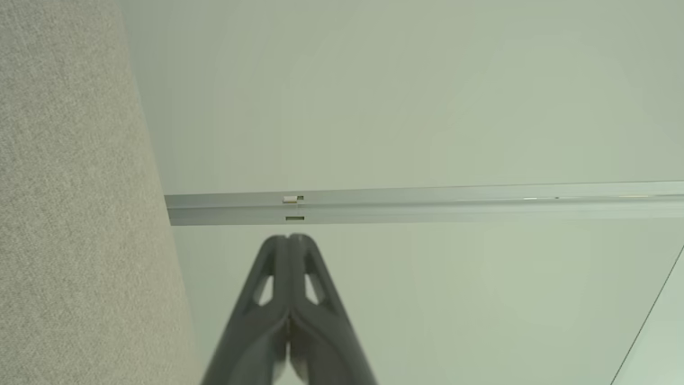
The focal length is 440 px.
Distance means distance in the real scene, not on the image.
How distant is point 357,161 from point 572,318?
57.9 cm

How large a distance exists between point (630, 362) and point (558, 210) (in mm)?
472

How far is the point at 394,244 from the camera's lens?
846 millimetres

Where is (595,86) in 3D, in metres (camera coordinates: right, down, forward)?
(0.368, -0.154, 0.707)

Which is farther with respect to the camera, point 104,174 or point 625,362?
point 625,362

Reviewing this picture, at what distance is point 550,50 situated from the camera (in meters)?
0.68

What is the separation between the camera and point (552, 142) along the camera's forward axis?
29.47 inches

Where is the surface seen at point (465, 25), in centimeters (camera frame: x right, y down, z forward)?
(16.9, -23.1, 65.5)

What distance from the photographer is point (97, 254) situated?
0.890ft

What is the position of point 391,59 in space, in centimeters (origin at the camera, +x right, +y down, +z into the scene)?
(7.0, -19.4, 67.3)

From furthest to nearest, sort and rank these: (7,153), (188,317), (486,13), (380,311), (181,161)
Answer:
(380,311), (181,161), (486,13), (188,317), (7,153)

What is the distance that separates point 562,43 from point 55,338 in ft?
2.33

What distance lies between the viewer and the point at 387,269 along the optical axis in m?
0.88

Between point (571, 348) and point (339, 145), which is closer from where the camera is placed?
point (339, 145)

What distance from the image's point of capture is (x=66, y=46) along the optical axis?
251 mm

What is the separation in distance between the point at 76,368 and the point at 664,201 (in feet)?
3.00

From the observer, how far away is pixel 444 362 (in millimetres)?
1008

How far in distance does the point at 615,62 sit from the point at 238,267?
0.69 metres

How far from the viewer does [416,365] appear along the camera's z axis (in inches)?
39.67

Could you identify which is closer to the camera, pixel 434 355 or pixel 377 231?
pixel 377 231

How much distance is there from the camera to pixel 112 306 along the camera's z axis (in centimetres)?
28.7

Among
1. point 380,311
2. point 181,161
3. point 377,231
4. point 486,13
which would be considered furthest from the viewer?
point 380,311

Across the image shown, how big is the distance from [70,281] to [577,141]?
746mm
